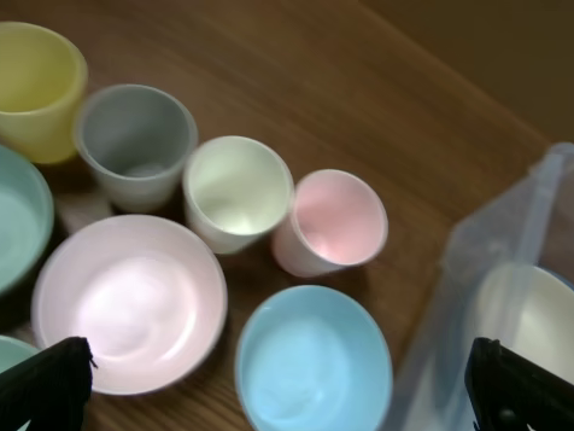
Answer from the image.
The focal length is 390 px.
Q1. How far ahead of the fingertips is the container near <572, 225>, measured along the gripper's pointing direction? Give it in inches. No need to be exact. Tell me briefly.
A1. About 10 inches, forward only.

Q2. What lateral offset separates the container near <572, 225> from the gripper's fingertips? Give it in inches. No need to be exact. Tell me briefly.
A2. My estimate is 11 inches to the right.

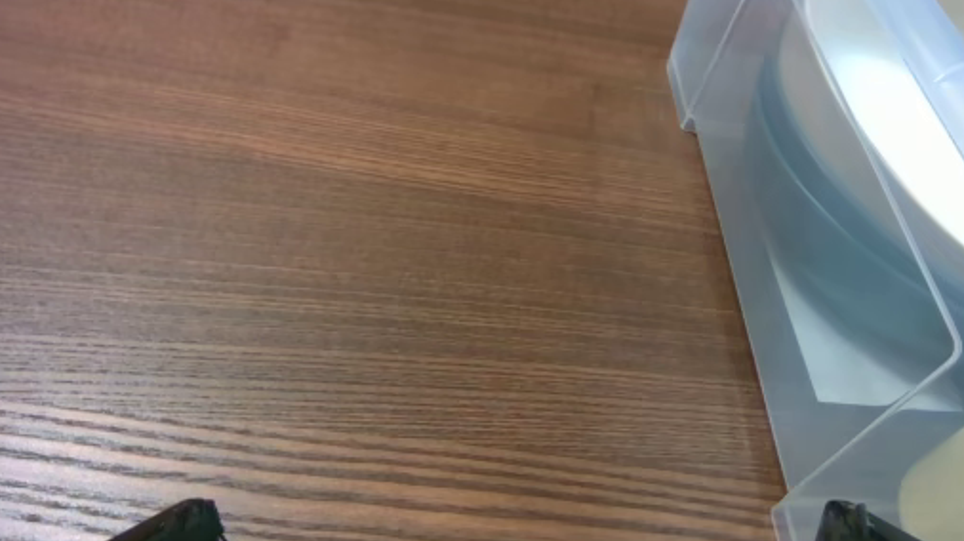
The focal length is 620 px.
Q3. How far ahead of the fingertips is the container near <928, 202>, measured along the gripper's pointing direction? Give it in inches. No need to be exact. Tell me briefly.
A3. About 5 inches, forward only.

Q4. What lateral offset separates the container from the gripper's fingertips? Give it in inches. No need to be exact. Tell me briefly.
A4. My estimate is 5 inches to the right.

